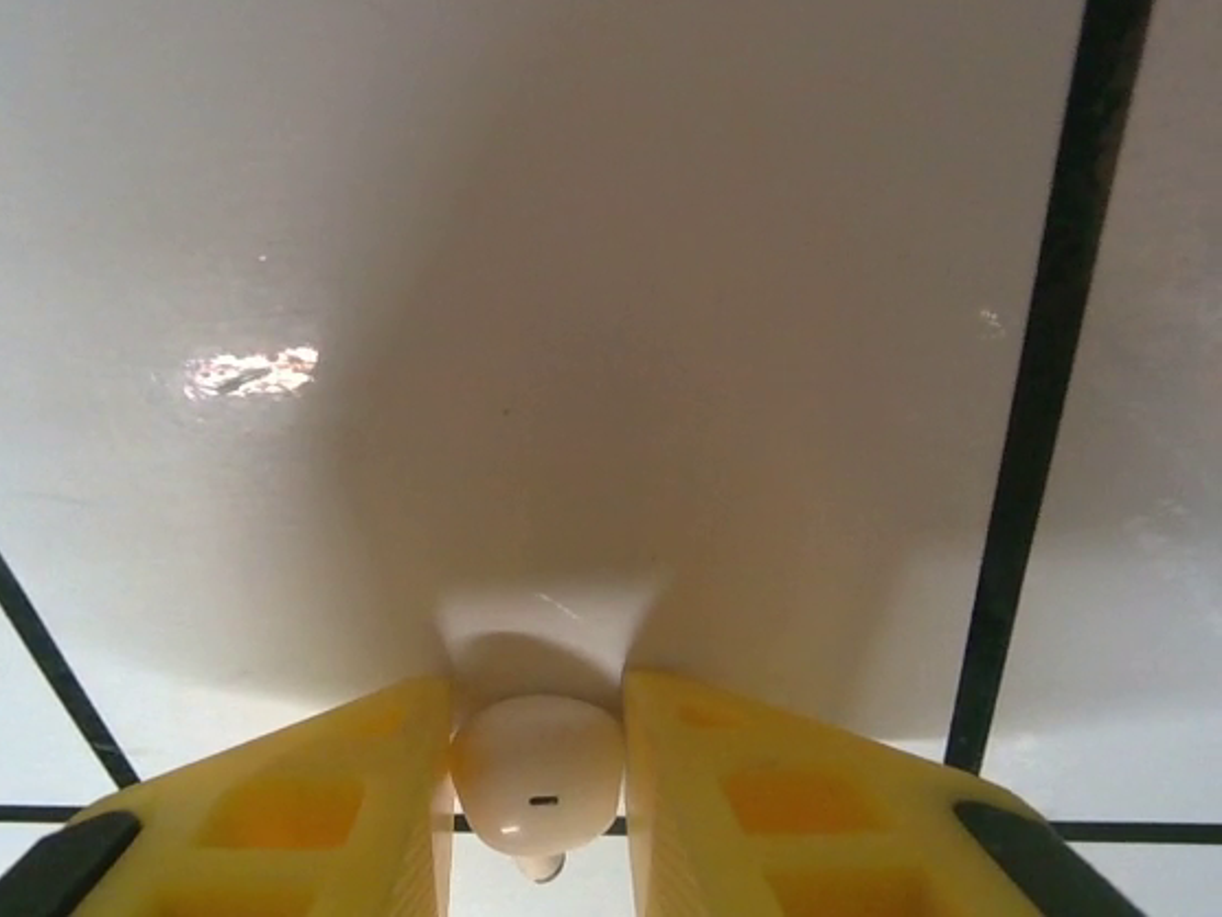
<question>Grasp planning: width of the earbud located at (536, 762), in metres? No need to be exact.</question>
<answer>0.02 m</answer>
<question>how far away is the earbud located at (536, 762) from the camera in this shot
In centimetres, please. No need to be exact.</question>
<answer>9 cm</answer>
